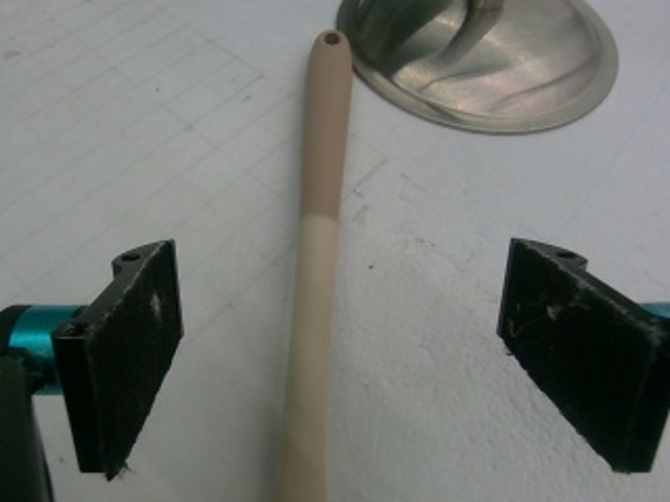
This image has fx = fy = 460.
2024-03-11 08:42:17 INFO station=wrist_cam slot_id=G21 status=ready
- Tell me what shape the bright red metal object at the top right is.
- It's round, but silver, not red.
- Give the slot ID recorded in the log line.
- G21
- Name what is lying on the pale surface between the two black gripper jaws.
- A long, two-tone beige and brown handle lies between the jaws.
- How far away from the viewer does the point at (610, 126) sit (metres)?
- 0.227 meters
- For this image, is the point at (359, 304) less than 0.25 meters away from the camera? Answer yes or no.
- yes
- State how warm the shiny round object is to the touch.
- I can't tell its temperature from a photo.
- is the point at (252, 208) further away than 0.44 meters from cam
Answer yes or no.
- no
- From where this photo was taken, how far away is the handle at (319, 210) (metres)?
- 0.179 meters
